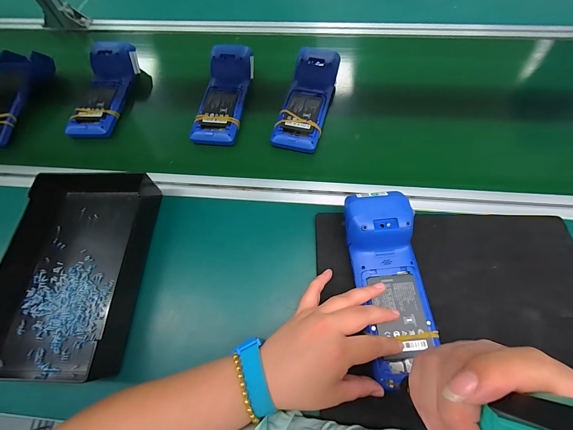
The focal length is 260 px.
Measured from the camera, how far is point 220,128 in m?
0.465

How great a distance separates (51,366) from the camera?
30.6 centimetres

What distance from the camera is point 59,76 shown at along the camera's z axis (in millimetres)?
561

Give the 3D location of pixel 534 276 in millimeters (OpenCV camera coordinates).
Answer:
(320, 79, 332)

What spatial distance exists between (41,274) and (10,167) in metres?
0.323

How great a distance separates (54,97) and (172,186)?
38.6 centimetres

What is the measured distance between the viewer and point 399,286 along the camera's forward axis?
1.024 feet

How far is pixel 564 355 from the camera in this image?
11.53 inches

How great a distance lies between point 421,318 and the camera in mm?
298

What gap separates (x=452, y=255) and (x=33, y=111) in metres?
0.794

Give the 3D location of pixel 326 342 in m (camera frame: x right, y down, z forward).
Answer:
(0.038, 0.122, 0.247)

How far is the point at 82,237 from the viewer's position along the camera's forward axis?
0.386m

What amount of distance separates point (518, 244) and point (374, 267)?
0.671 ft

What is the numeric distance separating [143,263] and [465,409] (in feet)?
1.221

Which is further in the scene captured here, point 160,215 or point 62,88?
point 62,88

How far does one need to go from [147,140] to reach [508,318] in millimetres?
1035

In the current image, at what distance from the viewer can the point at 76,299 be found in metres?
0.339

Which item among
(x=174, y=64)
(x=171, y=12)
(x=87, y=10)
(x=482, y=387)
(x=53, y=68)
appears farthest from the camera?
(x=174, y=64)

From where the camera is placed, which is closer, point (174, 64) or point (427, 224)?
point (427, 224)

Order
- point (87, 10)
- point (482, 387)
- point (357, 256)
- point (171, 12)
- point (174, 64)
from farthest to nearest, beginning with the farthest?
point (174, 64), point (171, 12), point (87, 10), point (357, 256), point (482, 387)

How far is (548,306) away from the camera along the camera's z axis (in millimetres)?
316

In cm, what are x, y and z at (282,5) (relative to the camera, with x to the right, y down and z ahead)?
(-1.2, -66.6, 81.8)

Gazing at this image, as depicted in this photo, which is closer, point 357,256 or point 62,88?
point 357,256
